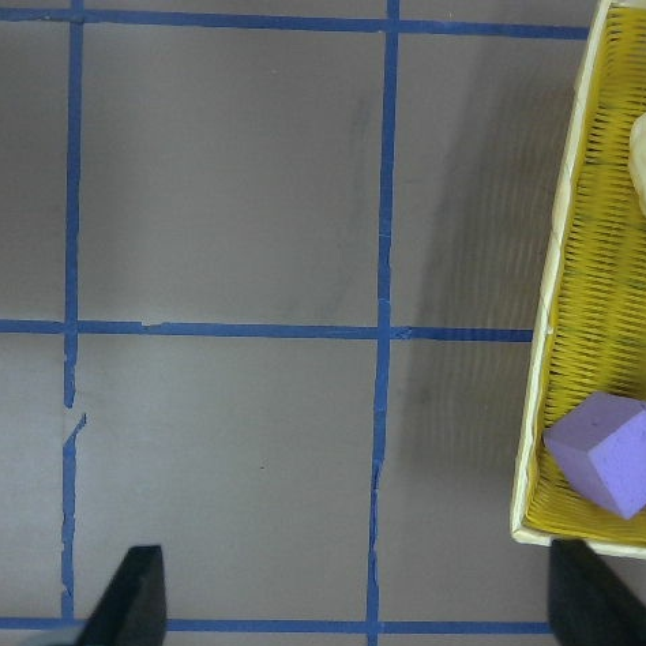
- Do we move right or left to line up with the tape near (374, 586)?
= right
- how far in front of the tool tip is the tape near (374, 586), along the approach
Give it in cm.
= 33.7
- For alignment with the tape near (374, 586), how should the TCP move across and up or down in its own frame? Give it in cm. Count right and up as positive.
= (4.2, -18.5)
